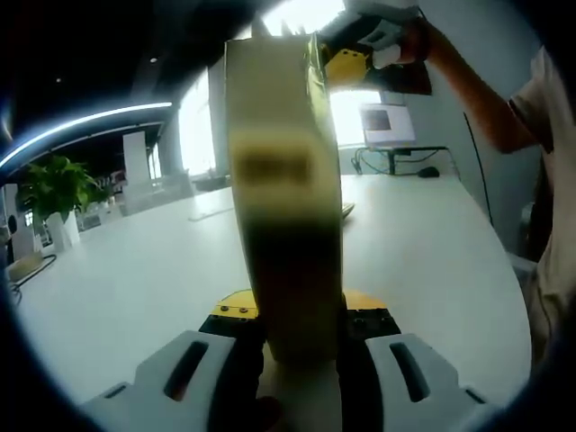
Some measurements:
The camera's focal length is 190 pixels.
**Question:** Okay, how far behind the point at (401, 193) does the point at (374, 190) sit?
**Answer:** 7.1 cm.

**Question:** Pick the nearer of the point at (247, 210) and the point at (378, 274).
**Answer:** The point at (247, 210).

**Question:** Camera distance of the point at (374, 144)?
**Answer:** 83.7 cm.

**Question:** whether the point at (161, 194) is farther from the viewer than the point at (271, 118)
Reply YES or NO.
**Answer:** YES.

**Question:** Could you work out the distance between the point at (161, 194) and the point at (401, 193)?
**Answer:** 115.4 cm.

